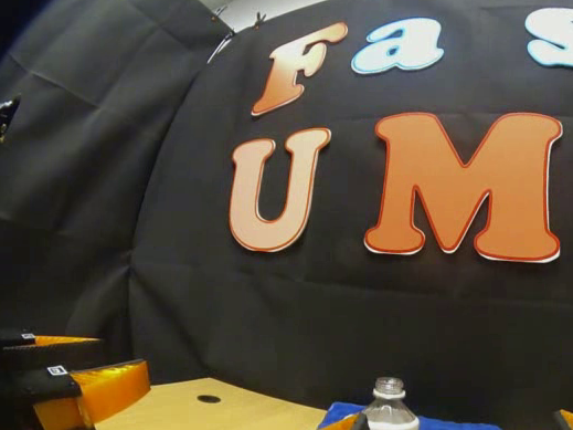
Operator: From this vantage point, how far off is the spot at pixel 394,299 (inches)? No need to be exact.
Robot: Roughly 22 inches
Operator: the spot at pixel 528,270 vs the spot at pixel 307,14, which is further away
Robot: The spot at pixel 307,14
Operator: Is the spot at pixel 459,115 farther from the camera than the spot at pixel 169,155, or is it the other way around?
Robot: The spot at pixel 169,155
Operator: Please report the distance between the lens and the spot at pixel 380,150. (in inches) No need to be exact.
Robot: Roughly 26 inches
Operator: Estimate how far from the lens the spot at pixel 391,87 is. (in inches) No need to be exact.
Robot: Roughly 28 inches
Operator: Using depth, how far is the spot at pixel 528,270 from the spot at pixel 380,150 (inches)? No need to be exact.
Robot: Roughly 15 inches
